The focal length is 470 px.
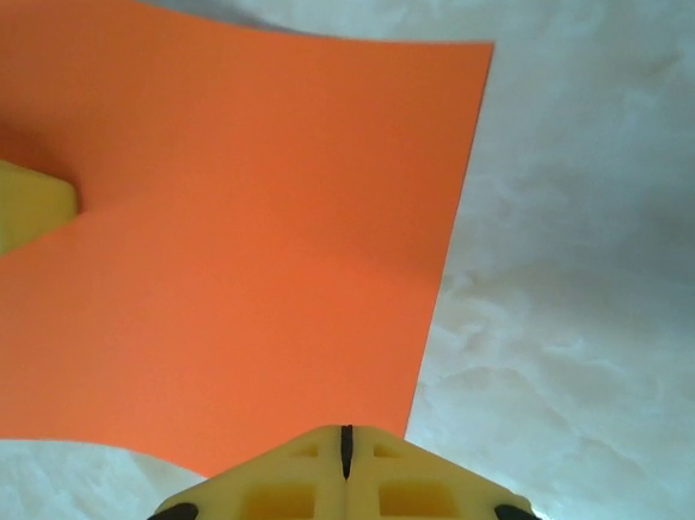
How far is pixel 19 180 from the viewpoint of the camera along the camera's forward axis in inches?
6.76

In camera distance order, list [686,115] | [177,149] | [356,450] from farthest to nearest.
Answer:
[177,149] → [686,115] → [356,450]

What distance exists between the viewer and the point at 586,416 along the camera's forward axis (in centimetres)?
14.6

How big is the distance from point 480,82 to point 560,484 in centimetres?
13.6

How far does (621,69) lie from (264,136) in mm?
128

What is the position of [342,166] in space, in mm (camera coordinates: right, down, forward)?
(-2, -36, 183)

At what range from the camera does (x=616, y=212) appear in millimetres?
143

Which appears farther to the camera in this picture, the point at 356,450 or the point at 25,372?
the point at 25,372

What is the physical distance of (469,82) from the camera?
16.4cm

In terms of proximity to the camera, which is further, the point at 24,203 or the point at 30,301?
the point at 30,301

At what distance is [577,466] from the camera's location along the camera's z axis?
0.147 metres

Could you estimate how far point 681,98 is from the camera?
13.7 centimetres

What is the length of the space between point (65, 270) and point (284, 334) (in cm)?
10.1

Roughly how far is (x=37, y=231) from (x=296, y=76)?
0.389 feet

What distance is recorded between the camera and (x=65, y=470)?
263mm

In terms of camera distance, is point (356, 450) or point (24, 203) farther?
point (24, 203)

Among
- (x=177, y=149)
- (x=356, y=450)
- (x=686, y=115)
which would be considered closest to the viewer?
(x=356, y=450)

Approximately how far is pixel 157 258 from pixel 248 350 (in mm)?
57

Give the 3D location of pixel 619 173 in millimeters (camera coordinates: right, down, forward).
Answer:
(83, -26, 143)

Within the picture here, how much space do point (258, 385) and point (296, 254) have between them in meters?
0.059

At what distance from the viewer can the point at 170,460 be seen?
21.8cm

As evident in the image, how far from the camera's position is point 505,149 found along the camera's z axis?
0.519 feet

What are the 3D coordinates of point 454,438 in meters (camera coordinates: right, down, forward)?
(0.038, 0.063, 0.165)
